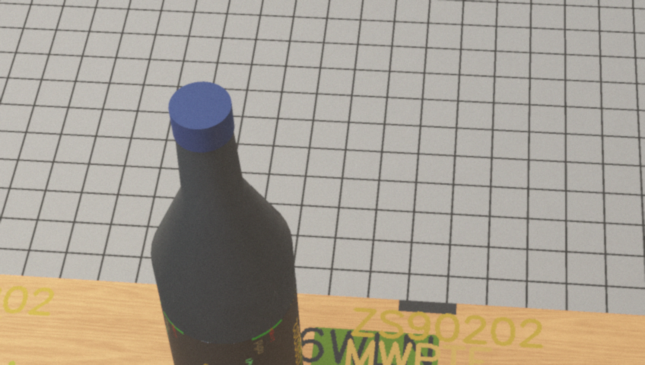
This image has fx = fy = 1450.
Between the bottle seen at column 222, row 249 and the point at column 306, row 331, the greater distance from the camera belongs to the point at column 306, row 331.
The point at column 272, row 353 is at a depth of 80.3 centimeters.
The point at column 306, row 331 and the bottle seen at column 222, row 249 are 23.7 centimeters apart.
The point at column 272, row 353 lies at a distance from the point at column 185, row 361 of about 5.0 centimeters.
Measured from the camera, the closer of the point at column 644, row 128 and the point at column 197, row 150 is the point at column 197, row 150.
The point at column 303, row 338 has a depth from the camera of 95.4 centimeters.
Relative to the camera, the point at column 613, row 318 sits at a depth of 95.6 centimeters.
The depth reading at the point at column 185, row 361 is 81.0 centimeters.
